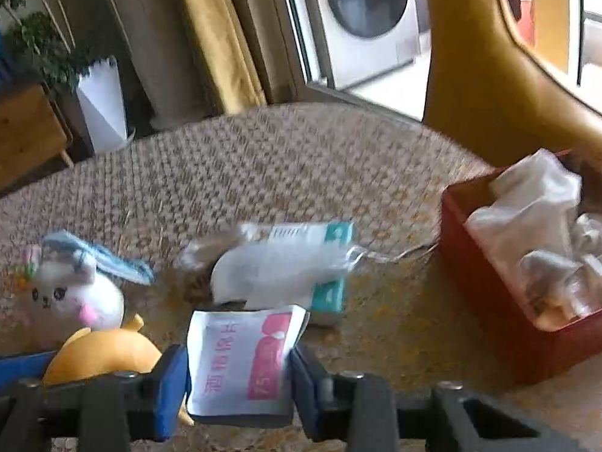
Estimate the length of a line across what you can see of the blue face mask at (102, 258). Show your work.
Physical span: about 12.1 cm
Endpoints: (44, 236), (153, 278)
Apparent span = sqrt((153 - 44)^2 + (278 - 236)^2) = 117 px
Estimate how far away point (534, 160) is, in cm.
35.1
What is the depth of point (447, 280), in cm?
37.9
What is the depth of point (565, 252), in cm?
30.5
